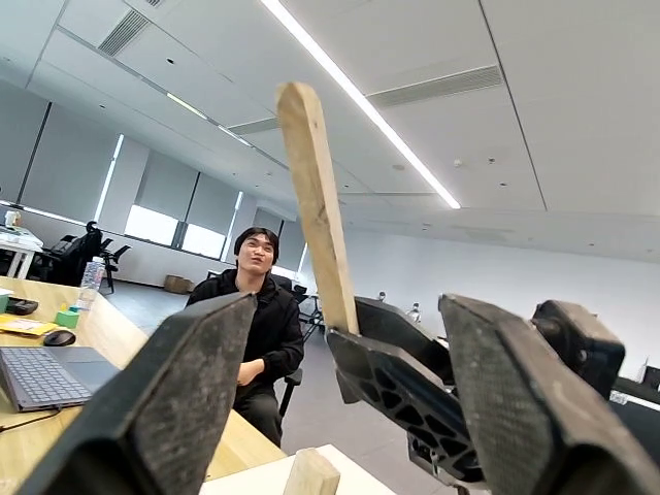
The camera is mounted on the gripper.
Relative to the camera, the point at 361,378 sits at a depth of 12.7 cm.
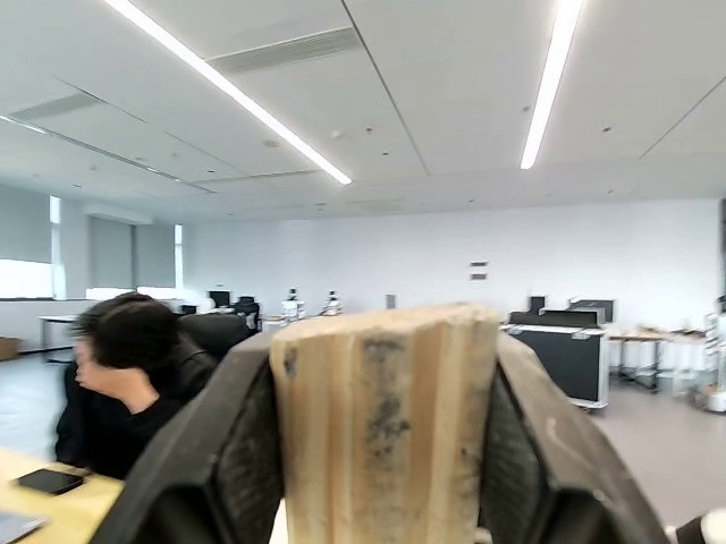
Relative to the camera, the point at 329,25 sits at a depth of 189.4 cm.
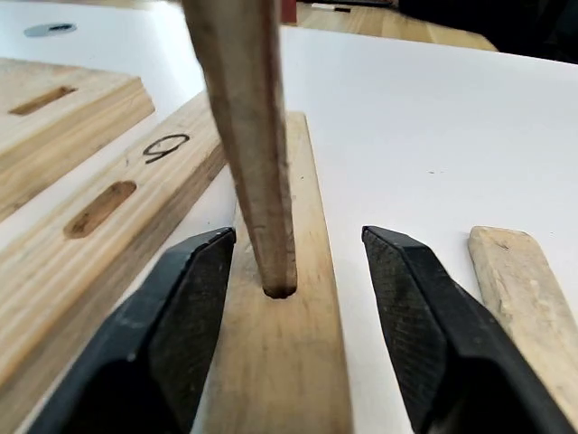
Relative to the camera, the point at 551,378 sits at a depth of 8.5 cm.
